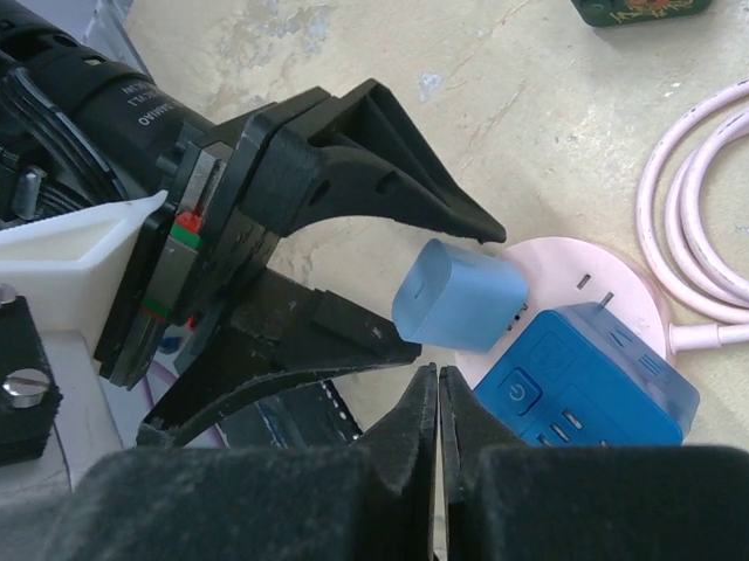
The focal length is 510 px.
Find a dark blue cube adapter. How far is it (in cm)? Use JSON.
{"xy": [595, 380], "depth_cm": 16.1}
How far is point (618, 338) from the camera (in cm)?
19.0
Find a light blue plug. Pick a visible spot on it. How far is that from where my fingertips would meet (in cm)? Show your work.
Where the fingertips would meet: at (439, 377), depth: about 14.8 cm
Light blue plug: at (462, 295), depth: about 20.2 cm
Ahead = object depth - fingertip depth = 20.2 - 14.8 = 5.4 cm
Right of the fingertips: about 0.9 cm
Down from the fingertips: about -2.3 cm
Total distance = sqrt(ahead^2 + right^2 + down^2) = sqrt(5.4^2 + 0.9^2 + (-2.3)^2) = 5.9 cm
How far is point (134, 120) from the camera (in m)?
0.142
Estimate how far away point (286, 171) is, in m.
0.111
